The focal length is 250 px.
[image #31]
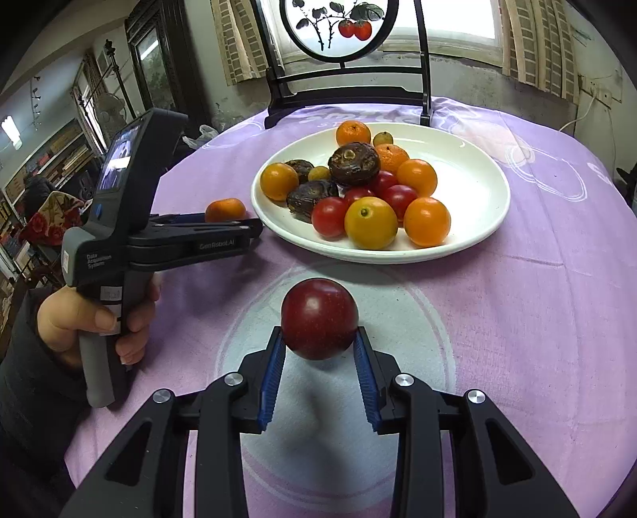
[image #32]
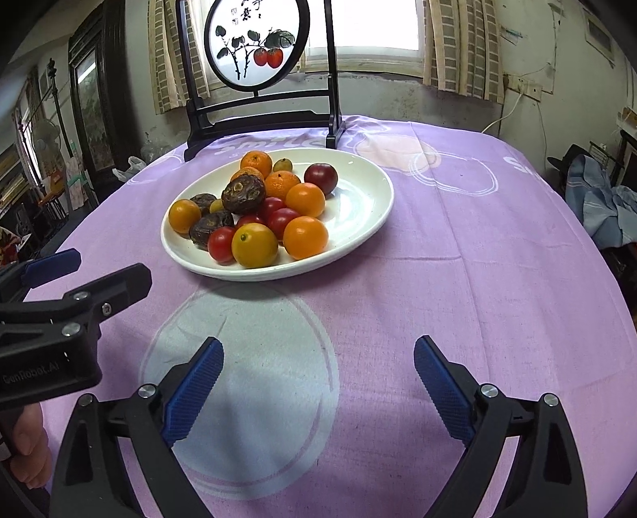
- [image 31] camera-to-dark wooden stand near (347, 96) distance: 422 mm.
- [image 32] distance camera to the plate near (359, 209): 262 mm.
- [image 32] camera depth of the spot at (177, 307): 194 mm.
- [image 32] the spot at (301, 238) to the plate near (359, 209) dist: 99 mm.
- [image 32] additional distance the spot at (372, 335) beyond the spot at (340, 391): 27 mm.
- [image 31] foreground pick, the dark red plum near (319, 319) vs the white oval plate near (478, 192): The dark red plum.
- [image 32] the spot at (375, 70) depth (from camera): 814 mm.
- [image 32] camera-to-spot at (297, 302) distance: 190 mm.
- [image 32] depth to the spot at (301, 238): 191 mm.
